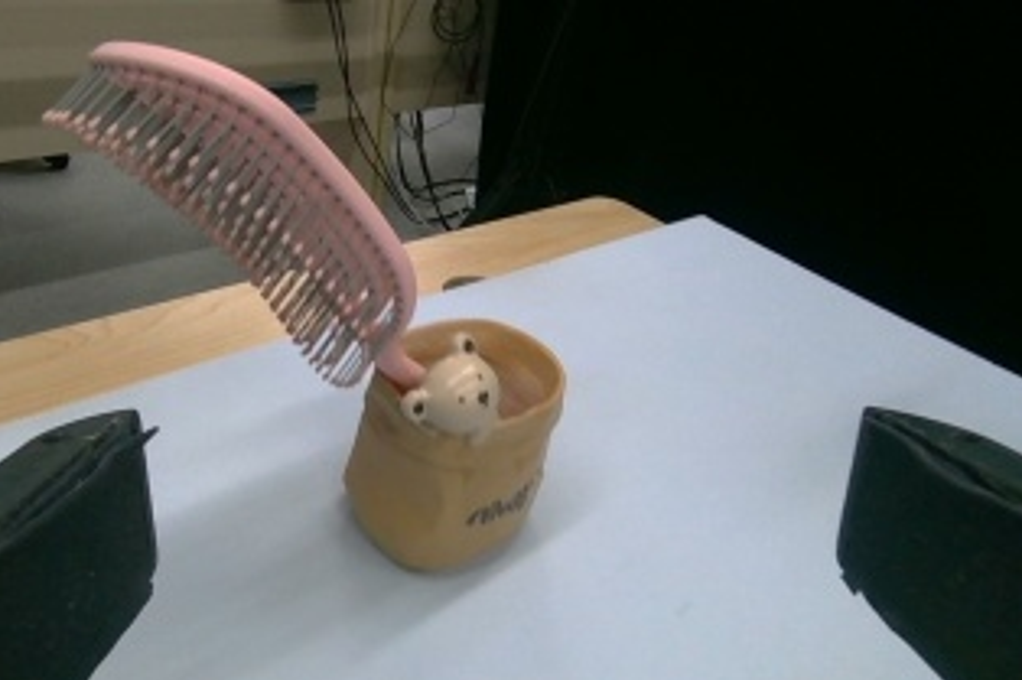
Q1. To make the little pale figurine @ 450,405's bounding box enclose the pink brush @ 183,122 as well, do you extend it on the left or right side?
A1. left

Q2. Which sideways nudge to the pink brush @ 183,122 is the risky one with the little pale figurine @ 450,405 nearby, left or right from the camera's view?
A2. right

